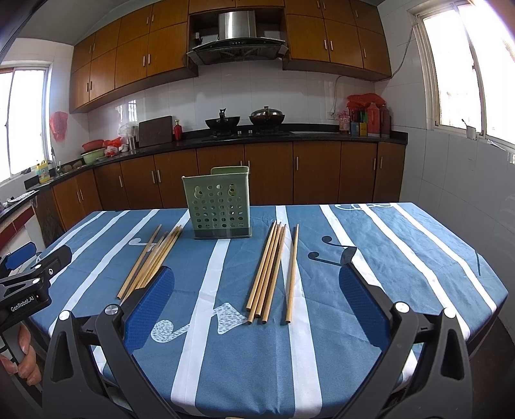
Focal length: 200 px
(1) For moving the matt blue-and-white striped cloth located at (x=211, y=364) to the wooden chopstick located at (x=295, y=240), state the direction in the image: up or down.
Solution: up
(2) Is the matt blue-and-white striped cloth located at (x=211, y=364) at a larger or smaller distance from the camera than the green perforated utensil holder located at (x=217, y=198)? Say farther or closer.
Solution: closer
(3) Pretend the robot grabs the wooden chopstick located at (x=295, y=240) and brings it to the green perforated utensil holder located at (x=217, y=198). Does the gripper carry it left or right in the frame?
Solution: left
